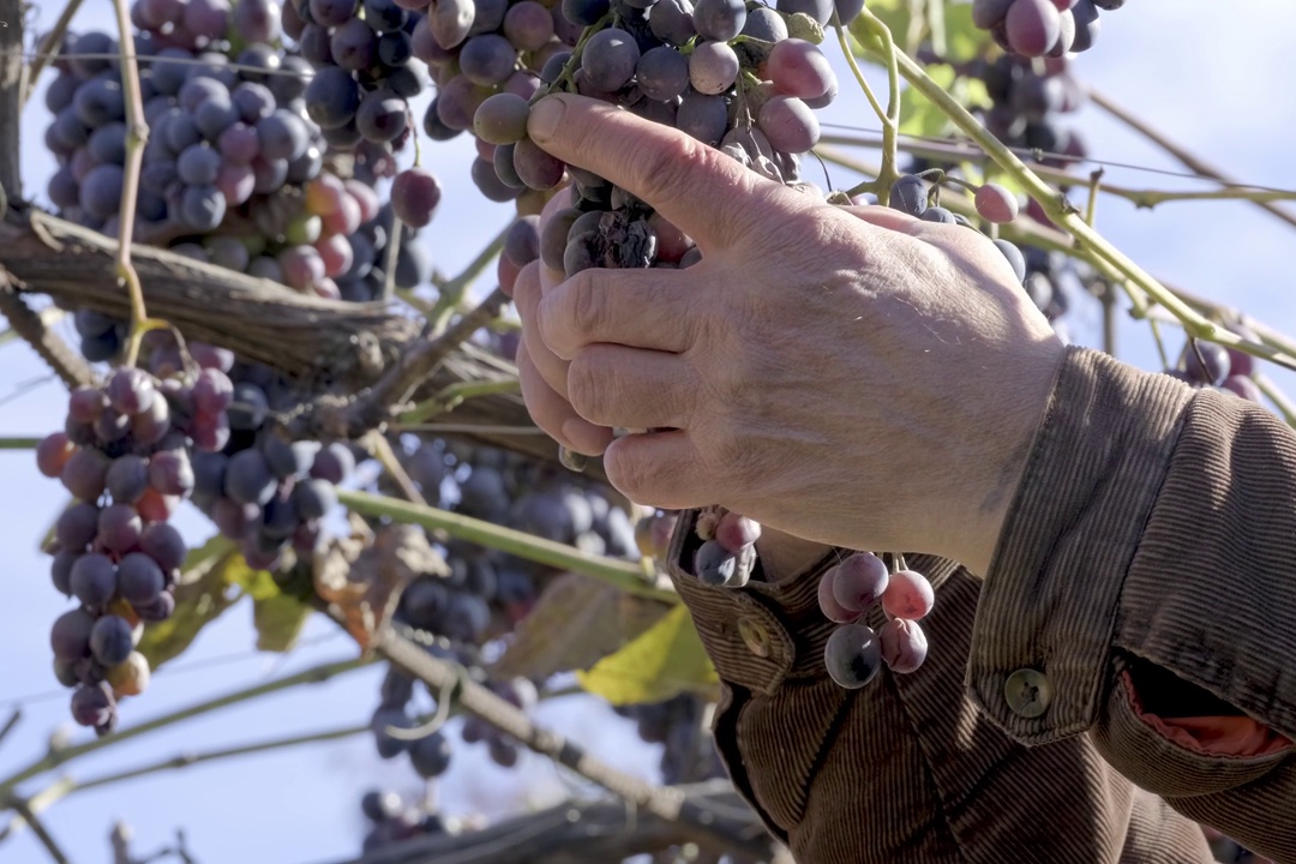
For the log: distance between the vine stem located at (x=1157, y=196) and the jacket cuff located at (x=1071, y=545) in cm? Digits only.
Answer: 30.9
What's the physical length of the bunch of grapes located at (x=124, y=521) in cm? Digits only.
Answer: 12.6
